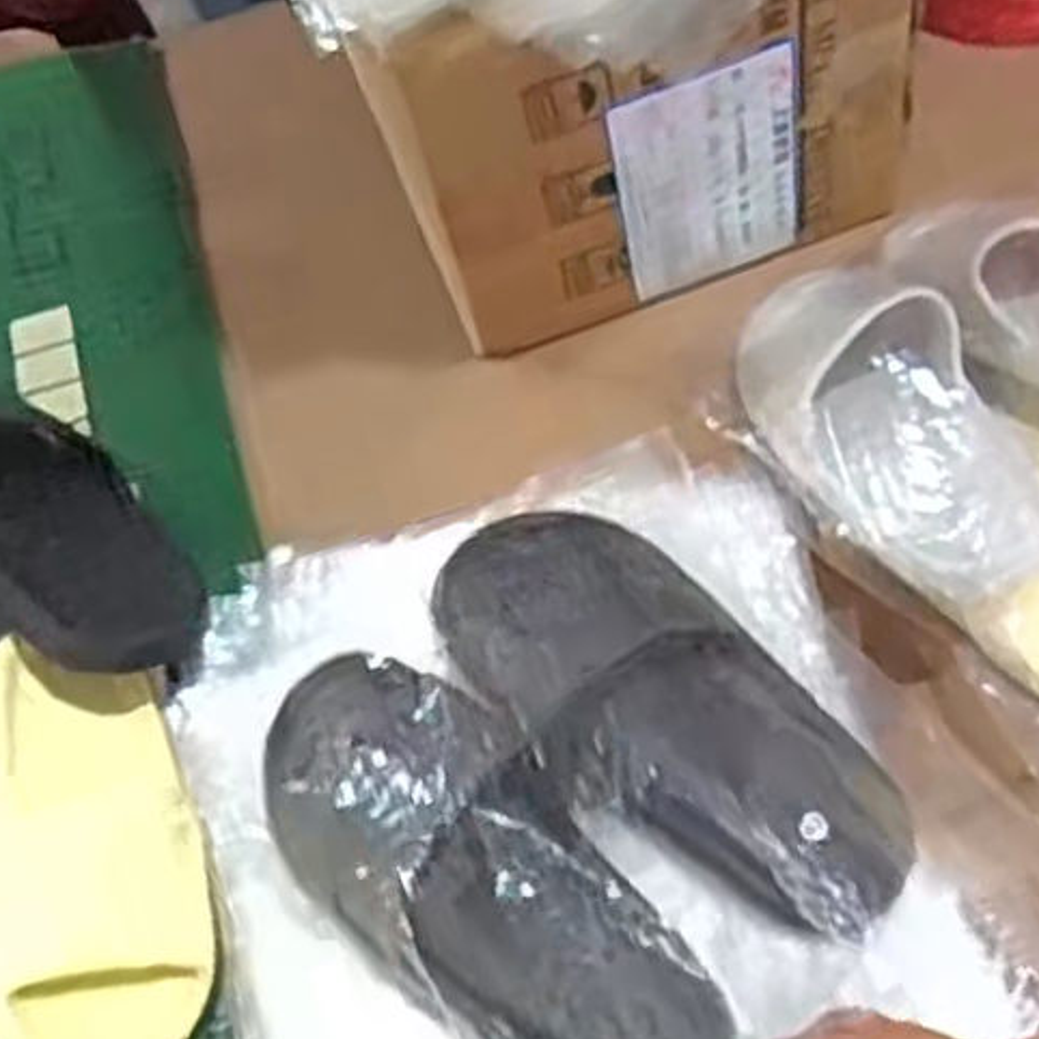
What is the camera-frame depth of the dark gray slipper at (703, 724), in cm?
66.4
